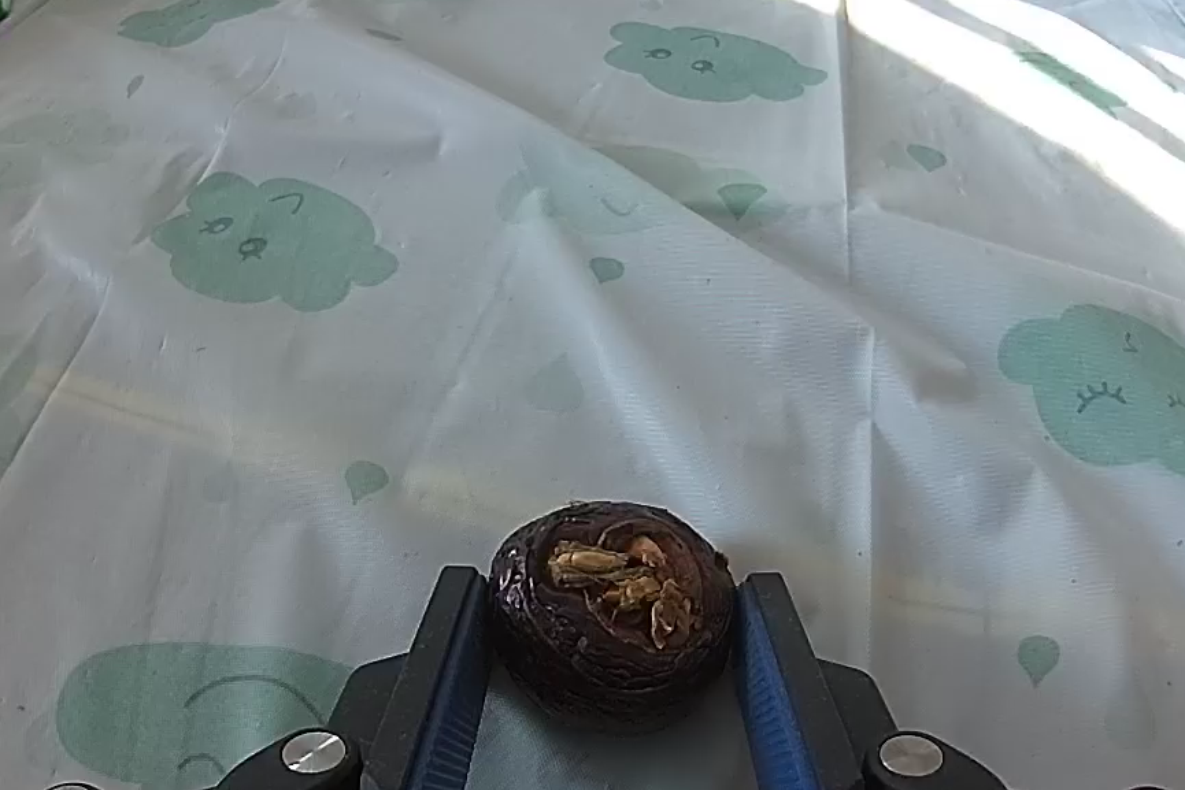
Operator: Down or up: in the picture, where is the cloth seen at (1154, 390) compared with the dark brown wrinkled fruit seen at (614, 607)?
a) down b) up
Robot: b) up
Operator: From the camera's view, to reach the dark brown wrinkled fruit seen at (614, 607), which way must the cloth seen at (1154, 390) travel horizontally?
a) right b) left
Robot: b) left
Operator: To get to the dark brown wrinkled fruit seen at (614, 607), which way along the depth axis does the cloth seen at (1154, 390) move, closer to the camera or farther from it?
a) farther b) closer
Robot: b) closer
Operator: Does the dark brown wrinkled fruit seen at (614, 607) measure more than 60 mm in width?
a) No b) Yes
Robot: a) No
